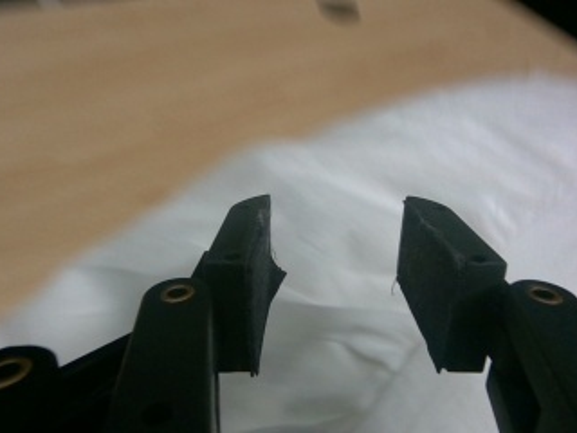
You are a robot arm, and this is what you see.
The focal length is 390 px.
### Estimate the camera's range to the cloth at [476, 163].
29.8 cm

### I'd like to know the distance between the cloth at [476, 163] and the surface at [26, 94].
34.0 cm

### What is the range offset of the surface at [134, 197] behind the surface at [343, 345]?
3.8 cm

### Compare the depth of the surface at [139, 240] and the surface at [26, 94]; which is closer to the camera?
The surface at [139, 240]

### Work out which of the surface at [62, 331] and the surface at [235, 340] is closer to the camera.
The surface at [235, 340]

### Is the surface at [383, 340] at less than 10 cm from the camera? (Y/N)
N

### How distant is the surface at [383, 340] from the surface at [343, 345]?
2.2 cm

